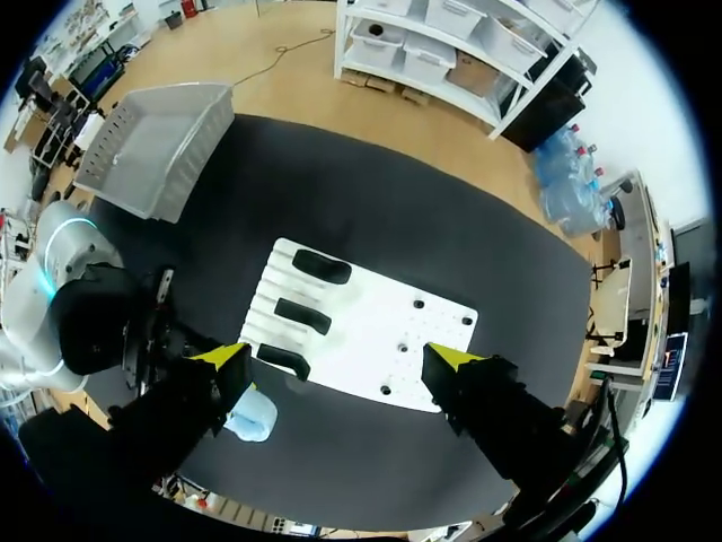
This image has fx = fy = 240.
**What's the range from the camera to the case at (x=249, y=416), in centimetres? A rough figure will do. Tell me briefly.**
Relative to the camera, the case at (x=249, y=416) sits at a depth of 11 centimetres.

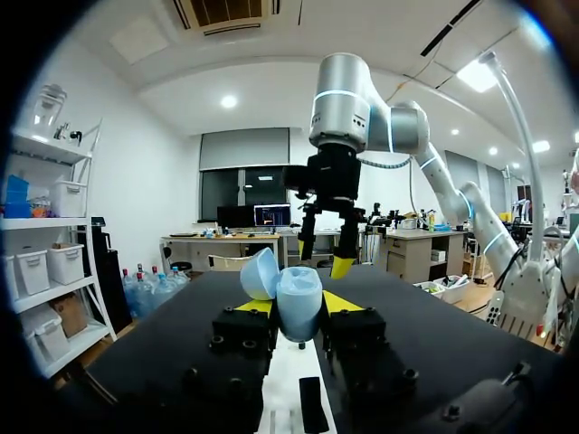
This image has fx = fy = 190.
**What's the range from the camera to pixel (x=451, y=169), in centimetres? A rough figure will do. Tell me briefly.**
Relative to the camera, pixel (x=451, y=169) sits at a depth of 306 centimetres.

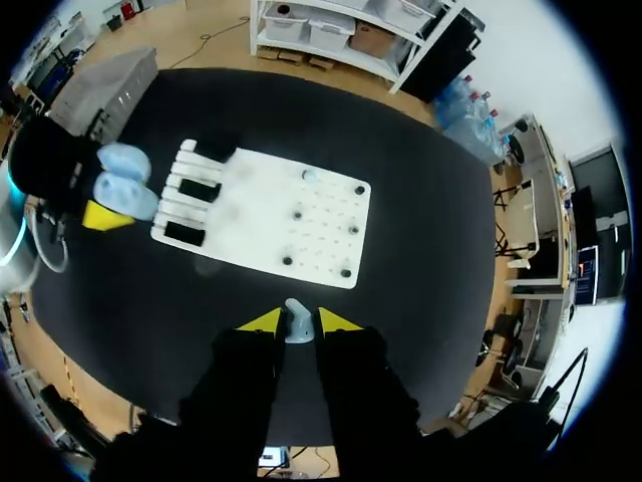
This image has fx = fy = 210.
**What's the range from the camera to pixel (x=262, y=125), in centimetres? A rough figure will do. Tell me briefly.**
Relative to the camera, pixel (x=262, y=125) sits at a depth of 30 centimetres.

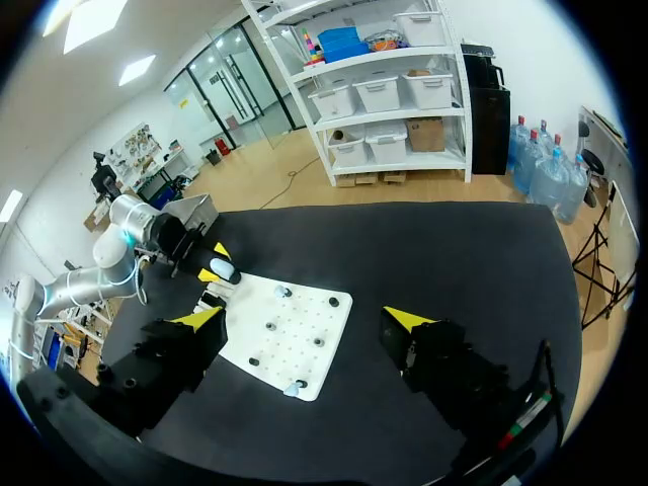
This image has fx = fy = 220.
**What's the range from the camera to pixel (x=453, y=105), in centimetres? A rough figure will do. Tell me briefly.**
Relative to the camera, pixel (x=453, y=105) sits at a depth of 93 centimetres.

